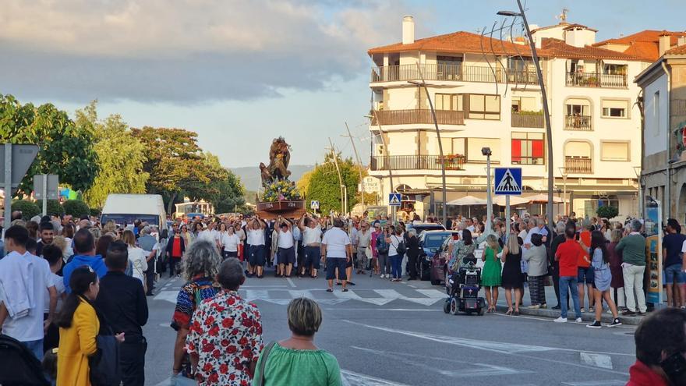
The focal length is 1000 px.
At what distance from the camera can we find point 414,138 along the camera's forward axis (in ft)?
223

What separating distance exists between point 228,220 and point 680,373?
32551 millimetres

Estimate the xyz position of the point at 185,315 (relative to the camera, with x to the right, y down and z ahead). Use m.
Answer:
(-1.20, 0.93, 7.61)

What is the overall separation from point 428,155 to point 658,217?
49.2 m

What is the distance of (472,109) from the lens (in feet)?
222

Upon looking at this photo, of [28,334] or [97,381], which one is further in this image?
[28,334]

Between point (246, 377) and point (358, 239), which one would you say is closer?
point (246, 377)

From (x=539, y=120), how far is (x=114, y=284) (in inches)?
2453

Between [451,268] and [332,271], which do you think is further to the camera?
[332,271]

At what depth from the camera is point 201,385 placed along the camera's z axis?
667 cm

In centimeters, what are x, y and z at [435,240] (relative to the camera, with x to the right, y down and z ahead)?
(279, 144, 3031)

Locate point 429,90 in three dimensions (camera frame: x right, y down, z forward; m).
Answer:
(5.80, -6.82, 66.94)

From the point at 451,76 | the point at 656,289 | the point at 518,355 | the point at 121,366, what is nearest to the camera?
the point at 121,366

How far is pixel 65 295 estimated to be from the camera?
9.44 meters

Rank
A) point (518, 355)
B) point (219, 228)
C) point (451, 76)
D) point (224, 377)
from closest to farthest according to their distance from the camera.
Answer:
1. point (224, 377)
2. point (518, 355)
3. point (219, 228)
4. point (451, 76)

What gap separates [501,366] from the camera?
488 inches

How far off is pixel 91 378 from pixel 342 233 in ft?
59.3

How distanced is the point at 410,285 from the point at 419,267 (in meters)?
2.22

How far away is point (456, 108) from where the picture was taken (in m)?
67.2

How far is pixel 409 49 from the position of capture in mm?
67375

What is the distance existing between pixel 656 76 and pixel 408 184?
31.6 meters

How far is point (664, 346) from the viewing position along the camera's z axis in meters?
4.34

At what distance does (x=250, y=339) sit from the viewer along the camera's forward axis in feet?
21.6
